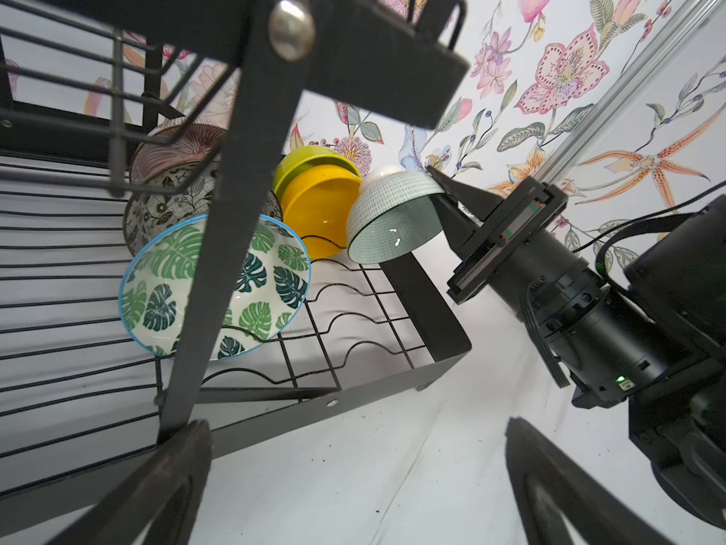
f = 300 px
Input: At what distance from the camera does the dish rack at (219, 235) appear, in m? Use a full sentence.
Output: Relative to the camera, the dish rack at (219, 235) sits at a depth of 0.076 meters.
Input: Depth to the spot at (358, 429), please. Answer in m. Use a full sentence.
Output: Looking through the camera, the spot at (358, 429) is about 0.273 meters away.
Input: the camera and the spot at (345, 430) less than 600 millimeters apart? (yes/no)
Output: yes
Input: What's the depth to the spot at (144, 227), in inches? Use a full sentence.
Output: The depth of the spot at (144, 227) is 9.7 inches.
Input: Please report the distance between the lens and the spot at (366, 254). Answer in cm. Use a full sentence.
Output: The spot at (366, 254) has a depth from the camera of 31.8 centimeters.
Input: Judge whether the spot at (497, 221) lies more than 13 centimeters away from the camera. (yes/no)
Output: yes
